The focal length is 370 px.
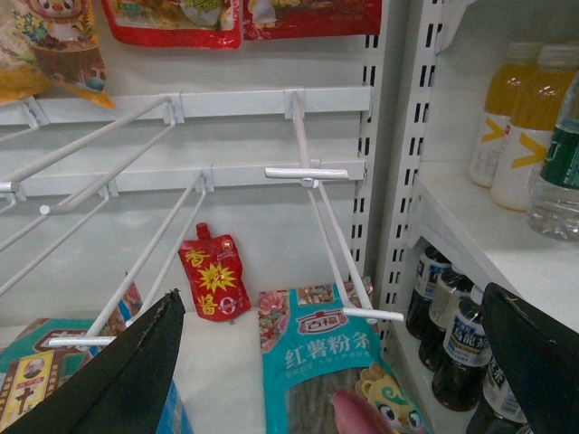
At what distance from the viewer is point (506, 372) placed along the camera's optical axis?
91 mm

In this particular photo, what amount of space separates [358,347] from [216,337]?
23.3 cm

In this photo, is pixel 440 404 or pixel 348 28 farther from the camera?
pixel 440 404

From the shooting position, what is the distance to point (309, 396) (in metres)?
0.46

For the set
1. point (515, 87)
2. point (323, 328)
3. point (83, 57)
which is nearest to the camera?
point (83, 57)

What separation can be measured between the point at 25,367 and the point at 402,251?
557 millimetres

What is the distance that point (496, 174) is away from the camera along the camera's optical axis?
46.0cm

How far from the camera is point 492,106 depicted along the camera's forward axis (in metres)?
0.46

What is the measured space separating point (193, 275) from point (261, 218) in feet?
0.48

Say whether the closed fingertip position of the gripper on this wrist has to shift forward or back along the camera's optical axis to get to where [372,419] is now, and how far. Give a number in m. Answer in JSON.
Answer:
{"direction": "forward", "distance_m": 0.316}

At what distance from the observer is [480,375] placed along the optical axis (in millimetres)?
482

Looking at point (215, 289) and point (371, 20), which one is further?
point (215, 289)

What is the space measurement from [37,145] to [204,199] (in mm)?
223

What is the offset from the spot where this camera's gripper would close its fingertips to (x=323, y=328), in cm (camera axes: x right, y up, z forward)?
(3.0, -13.1, 44.8)

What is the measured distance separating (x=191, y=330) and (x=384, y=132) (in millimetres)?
444

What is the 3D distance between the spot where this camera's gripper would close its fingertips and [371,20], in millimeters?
385

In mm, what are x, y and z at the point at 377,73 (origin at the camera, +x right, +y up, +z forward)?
(107, 206, 486)

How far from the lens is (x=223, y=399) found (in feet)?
1.62

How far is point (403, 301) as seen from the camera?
0.66 metres

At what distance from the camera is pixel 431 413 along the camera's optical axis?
52.9cm

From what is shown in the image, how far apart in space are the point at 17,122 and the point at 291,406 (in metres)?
0.48

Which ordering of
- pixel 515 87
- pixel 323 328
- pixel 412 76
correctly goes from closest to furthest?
pixel 515 87
pixel 412 76
pixel 323 328

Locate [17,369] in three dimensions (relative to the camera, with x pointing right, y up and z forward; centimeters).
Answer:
(-34.4, -17.6, 44.8)

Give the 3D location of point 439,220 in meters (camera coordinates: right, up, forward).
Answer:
(0.186, 0.009, 0.476)

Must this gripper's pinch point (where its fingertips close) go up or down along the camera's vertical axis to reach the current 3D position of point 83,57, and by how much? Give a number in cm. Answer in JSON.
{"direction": "up", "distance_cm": 20.1}

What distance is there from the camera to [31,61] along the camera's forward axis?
38.1 centimetres

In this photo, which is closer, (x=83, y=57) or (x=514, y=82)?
(x=83, y=57)
